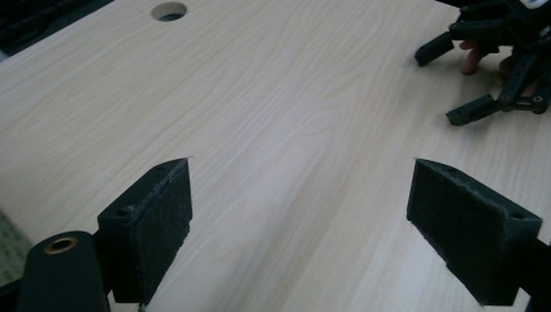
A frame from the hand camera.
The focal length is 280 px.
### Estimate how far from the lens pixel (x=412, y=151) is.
The distance from the camera to pixel (x=412, y=151) is 27 centimeters.

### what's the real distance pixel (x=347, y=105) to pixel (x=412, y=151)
The estimated distance from pixel (x=412, y=151) to pixel (x=347, y=105) is 8 centimeters.

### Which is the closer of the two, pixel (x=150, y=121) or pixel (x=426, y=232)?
In this photo, of pixel (x=150, y=121) and pixel (x=426, y=232), the one closer to the camera is pixel (x=426, y=232).

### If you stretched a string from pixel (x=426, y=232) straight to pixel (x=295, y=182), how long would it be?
Going straight from pixel (x=426, y=232) to pixel (x=295, y=182) covers 17 centimeters.

